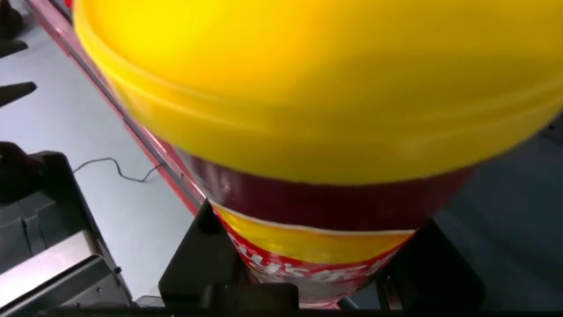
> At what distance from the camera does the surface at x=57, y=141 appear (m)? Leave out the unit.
1.550
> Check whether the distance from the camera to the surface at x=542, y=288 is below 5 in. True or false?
False.
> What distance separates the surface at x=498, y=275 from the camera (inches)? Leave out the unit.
9.4
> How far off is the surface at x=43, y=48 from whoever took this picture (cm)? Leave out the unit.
201.8
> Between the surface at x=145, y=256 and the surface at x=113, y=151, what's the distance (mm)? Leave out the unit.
611
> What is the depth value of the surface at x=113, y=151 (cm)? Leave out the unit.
147.7
